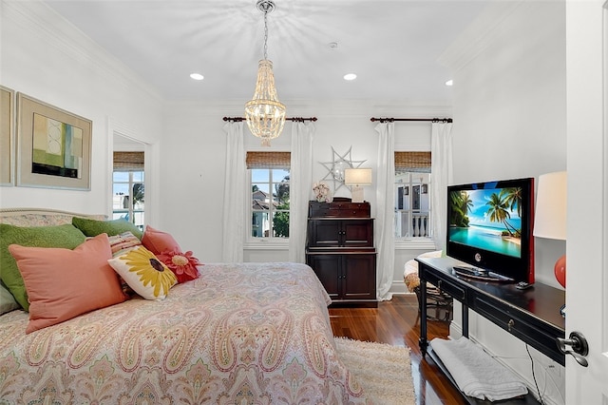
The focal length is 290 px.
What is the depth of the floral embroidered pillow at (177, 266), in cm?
216.0
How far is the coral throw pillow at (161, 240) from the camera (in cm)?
230.1
